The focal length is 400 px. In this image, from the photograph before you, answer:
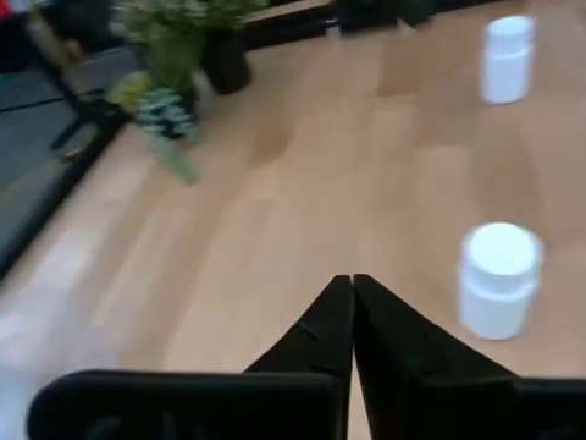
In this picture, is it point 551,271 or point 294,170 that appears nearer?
point 551,271

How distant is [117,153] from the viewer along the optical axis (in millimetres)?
560

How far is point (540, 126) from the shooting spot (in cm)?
35.9

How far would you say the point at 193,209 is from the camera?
16.67 inches

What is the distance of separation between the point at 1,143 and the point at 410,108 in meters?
3.521

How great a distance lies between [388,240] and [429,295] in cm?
5.9

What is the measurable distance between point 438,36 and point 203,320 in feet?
1.542

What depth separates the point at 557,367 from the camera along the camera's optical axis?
0.735 feet

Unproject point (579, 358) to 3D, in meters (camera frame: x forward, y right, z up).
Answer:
(0.224, 0.167, -0.081)

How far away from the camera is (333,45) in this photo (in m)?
0.596

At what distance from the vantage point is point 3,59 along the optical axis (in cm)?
389.7

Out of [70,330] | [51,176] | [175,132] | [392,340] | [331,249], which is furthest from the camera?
[51,176]

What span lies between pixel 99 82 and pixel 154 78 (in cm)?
321.6

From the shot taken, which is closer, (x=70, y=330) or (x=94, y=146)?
(x=70, y=330)

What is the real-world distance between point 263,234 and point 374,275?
4.56 inches

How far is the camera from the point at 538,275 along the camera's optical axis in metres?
0.264

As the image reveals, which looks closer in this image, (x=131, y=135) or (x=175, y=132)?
(x=175, y=132)

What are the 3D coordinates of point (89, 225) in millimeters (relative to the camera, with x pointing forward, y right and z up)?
(460, -234, -6)

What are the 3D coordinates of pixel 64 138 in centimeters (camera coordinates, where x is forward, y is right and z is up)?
(275.2, -157.7, 55.9)

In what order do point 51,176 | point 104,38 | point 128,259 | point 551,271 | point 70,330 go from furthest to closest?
1. point 104,38
2. point 51,176
3. point 128,259
4. point 70,330
5. point 551,271

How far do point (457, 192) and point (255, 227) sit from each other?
18.3cm

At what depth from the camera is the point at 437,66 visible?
1.558 ft

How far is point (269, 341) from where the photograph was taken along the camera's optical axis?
29.1 centimetres
